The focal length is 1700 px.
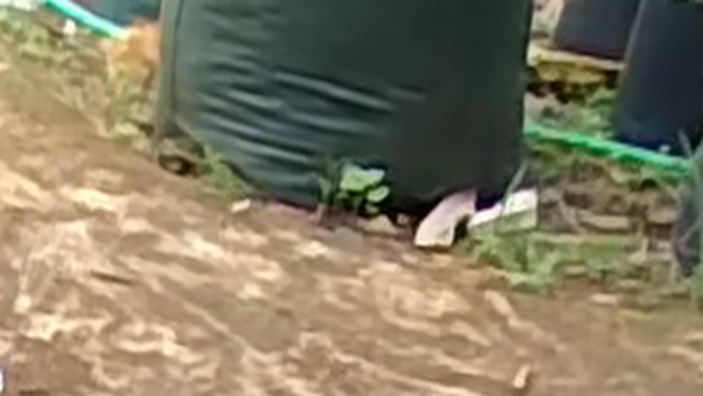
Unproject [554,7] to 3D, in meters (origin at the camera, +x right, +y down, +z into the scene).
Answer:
(0.329, -0.307, 2.793)

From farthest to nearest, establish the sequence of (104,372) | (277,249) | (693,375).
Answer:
(277,249) → (693,375) → (104,372)

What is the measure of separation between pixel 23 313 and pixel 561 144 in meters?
0.917

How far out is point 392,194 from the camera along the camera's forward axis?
1.914m

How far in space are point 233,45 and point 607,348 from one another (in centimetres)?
60.8

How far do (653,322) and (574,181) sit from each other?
42.0 centimetres

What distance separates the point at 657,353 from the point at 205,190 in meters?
0.547

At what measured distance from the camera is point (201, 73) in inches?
81.00

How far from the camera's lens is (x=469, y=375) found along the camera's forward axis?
1557 millimetres

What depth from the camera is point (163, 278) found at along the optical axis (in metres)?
1.666

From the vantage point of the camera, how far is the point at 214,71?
2026 millimetres

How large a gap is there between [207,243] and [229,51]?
0.328 m

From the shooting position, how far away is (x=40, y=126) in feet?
6.946

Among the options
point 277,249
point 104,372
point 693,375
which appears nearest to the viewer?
point 104,372

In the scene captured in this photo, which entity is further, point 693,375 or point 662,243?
point 662,243

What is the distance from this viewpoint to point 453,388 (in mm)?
1523

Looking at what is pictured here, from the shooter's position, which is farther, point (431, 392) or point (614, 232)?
point (614, 232)

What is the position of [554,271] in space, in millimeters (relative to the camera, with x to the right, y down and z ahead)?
(220, 80, 1851)

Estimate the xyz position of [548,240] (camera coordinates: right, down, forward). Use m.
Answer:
(0.221, 0.048, 1.920)

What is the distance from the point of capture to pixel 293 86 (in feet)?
6.369

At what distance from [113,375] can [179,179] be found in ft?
1.737

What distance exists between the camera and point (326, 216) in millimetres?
1874

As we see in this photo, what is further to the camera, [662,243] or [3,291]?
[662,243]
